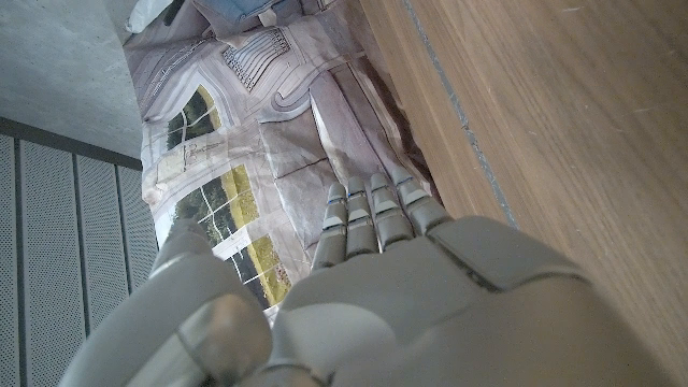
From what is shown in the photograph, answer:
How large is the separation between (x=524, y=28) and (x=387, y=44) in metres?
0.44

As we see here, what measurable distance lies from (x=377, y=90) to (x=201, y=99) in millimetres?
574

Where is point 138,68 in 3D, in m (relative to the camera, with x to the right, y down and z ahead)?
(-0.707, -0.424, 0.848)

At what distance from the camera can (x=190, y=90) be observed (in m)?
0.78

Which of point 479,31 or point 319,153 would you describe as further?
point 319,153

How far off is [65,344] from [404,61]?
1.51 m

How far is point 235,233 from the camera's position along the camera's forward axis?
600mm

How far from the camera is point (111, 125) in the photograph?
1.21 metres

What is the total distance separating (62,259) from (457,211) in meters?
1.52

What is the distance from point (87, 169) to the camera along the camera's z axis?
1.22m

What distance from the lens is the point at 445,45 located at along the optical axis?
0.31 m

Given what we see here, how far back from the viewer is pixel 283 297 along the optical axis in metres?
0.57

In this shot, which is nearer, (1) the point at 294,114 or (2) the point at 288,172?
(2) the point at 288,172

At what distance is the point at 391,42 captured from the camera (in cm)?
53.6

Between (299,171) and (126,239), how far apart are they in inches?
48.19

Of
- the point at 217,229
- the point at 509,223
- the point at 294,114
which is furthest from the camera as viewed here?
the point at 294,114

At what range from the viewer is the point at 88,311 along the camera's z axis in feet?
3.40

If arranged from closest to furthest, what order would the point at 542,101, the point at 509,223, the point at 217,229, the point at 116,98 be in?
the point at 542,101
the point at 509,223
the point at 217,229
the point at 116,98

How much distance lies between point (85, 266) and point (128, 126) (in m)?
0.65

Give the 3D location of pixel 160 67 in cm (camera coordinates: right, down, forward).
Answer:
(-59.4, -40.5, 80.4)

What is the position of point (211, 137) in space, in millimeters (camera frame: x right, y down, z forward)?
(-385, -172, 727)

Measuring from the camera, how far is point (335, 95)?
63.2 cm

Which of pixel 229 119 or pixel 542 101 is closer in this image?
pixel 542 101
